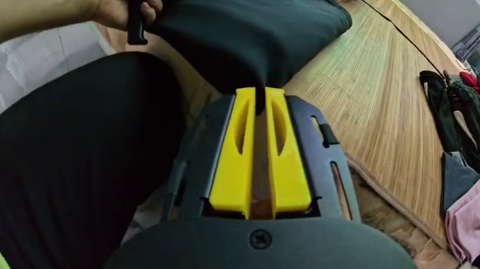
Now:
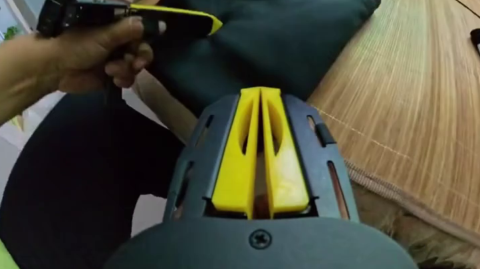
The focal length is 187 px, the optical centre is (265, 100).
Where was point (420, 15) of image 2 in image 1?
[381, 49]
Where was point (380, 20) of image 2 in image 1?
[350, 44]
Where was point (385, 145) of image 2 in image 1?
[346, 128]
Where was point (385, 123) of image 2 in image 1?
[347, 114]
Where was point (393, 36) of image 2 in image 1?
[358, 58]
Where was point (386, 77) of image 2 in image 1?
[350, 84]
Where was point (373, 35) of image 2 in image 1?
[344, 53]
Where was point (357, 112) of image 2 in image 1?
[328, 102]
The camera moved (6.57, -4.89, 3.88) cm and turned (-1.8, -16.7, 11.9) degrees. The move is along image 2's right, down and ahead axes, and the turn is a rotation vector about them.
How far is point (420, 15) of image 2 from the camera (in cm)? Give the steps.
Same point in image 1: (381, 49)
Lens distortion: too large to triangulate
Estimated depth ≈ 33.2 cm
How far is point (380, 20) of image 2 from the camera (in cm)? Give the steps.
Same point in image 1: (350, 44)
Lens distortion: too large to triangulate
Estimated depth ≈ 31.1 cm
